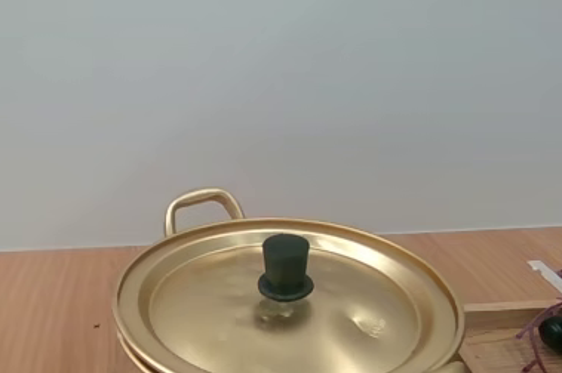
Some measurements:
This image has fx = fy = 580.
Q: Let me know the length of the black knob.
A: 1.3 in.
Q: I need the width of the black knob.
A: 0.8 in.
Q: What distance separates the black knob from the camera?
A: 10.8 in.
